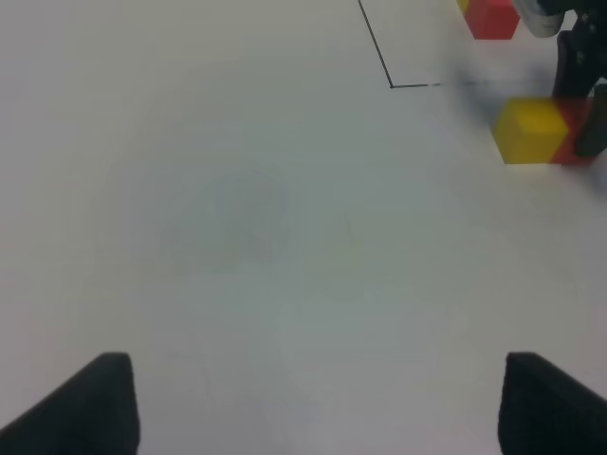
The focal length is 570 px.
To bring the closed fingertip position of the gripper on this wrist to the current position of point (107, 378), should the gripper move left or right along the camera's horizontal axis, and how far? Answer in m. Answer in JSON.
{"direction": "left", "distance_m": 0.040}

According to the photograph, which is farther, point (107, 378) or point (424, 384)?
point (424, 384)

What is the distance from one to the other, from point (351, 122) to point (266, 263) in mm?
167

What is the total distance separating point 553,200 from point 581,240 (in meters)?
0.04

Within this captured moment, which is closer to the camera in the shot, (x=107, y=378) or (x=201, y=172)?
(x=107, y=378)

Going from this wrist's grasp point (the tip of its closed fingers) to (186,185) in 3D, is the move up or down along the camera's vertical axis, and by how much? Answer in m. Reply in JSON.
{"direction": "up", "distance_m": 0.066}

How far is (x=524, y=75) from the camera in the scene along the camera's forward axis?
562 mm

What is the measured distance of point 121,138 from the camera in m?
0.47

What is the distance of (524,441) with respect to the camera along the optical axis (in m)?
0.11

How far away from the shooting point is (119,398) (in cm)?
11.1

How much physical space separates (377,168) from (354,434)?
0.22 meters

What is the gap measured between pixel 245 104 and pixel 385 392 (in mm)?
281

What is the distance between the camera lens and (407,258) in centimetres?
42.0

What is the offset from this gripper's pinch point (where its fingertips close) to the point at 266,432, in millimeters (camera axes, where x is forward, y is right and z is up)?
(212, -28, -87)

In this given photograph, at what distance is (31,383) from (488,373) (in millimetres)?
279

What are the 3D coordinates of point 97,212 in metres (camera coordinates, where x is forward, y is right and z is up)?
(0.423, -0.155, 0.013)

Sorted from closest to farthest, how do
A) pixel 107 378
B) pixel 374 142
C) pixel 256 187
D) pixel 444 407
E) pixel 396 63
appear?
pixel 107 378 < pixel 444 407 < pixel 256 187 < pixel 374 142 < pixel 396 63

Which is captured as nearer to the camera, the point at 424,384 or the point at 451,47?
the point at 424,384

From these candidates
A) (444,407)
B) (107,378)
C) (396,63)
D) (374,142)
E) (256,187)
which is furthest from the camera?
(396,63)

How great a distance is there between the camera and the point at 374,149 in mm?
487

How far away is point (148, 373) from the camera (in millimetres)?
351

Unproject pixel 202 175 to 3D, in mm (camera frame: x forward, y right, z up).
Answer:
(454, -84, 44)

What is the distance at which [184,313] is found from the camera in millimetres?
378

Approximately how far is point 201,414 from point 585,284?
11.11 inches

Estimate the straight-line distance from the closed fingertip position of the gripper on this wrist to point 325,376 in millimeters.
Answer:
243

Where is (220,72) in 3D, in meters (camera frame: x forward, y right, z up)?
(0.534, -0.082, 0.147)

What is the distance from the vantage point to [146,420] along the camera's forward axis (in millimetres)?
334
